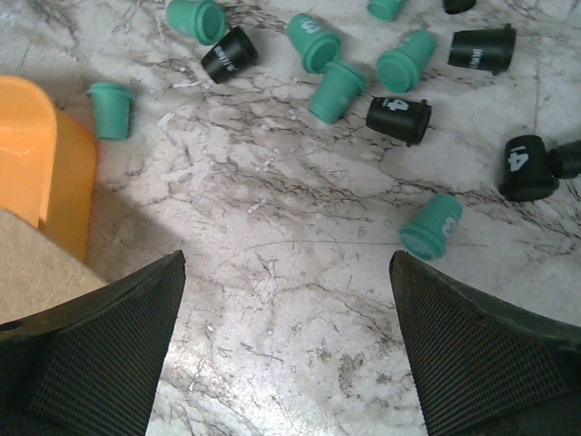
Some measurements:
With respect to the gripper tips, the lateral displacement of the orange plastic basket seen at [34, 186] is 9 inches left.
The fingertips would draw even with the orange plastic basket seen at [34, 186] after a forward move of 6 inches.
